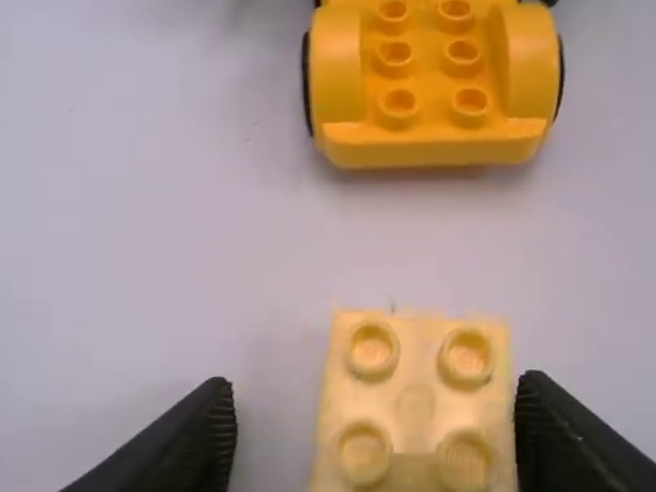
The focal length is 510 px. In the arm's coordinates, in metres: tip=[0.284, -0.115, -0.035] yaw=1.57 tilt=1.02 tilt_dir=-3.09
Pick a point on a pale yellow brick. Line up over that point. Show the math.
Pale yellow brick: pixel (415, 402)
Where the gripper would land: (376, 403)
Gap right in the image ≈ 0.008 m
Gap up in the image ≈ -0.003 m
Image right, in the arm's axes = (cos(yaw), sin(yaw)) = (cos(1.57), sin(1.57)) = (0.001, 1.000)
Image up, in the arm's axes = (-sin(yaw), cos(yaw)) = (-1.000, 0.001)
Move = gap right × image right + gap up × image up = 0.008 × (0.001, 1.000) + (-0.003) × (-1.000, 0.001) = (0.003, 0.008) m
Target = tip + move = (0.284, -0.115) + (0.003, 0.008) = (0.287, -0.107) m
Length of the move = √(0.003² + 0.008²) = 0.009 m
Lined up already (within 0.02 m)? 0.009 < 0.02, so yes
